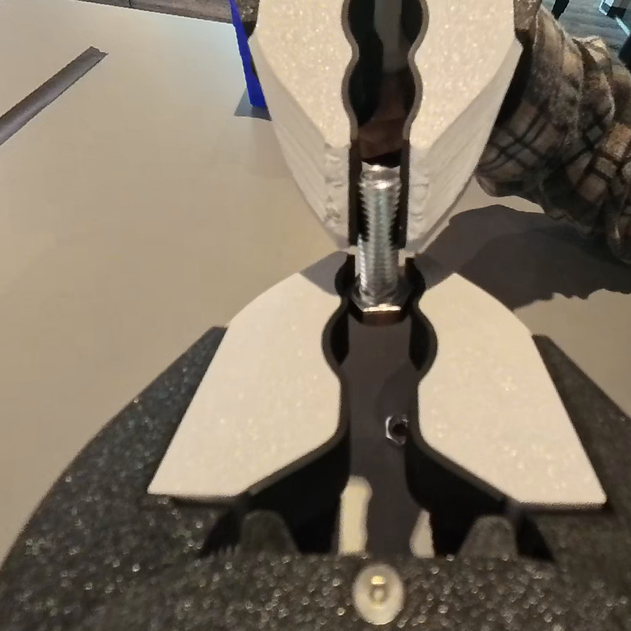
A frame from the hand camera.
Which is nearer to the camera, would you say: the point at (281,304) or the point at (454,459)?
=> The point at (454,459).
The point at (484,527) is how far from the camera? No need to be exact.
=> 6 centimeters.
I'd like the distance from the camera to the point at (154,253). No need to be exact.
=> 33 centimeters.
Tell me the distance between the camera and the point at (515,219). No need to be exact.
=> 37 centimeters.
